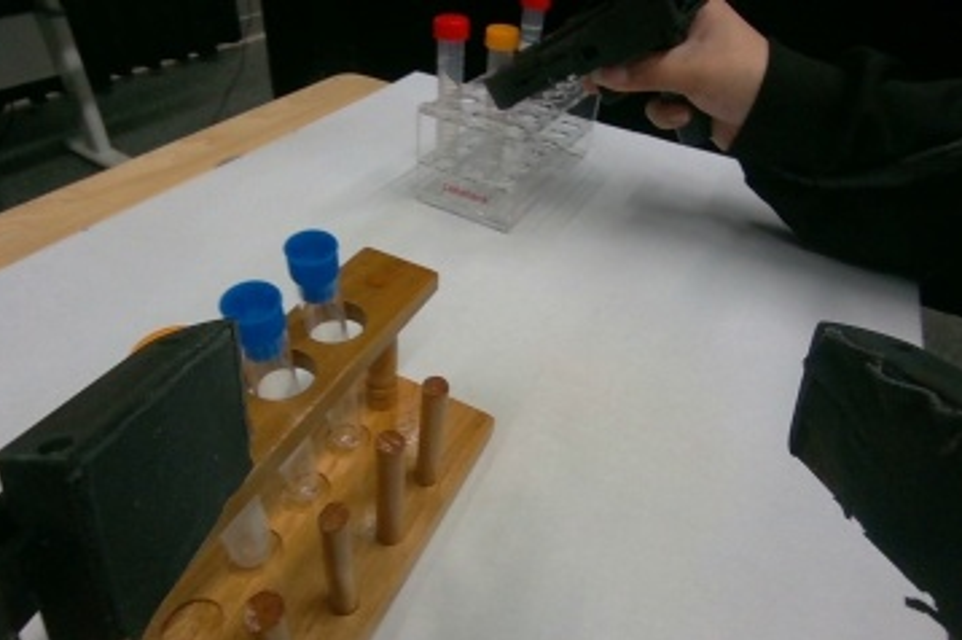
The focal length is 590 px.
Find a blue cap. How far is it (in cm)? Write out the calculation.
Location: (248, 302)
Endpoints: (252, 281), (252, 358)
Size in the image = 358 - 281 = 77 px
Real size ≈ 2.1 cm
Distance = focal length · real size / size in the image = 590 · 2.1 / 77 = 16.1 cm
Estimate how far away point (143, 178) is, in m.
0.475
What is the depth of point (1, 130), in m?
1.726
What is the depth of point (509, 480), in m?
0.264
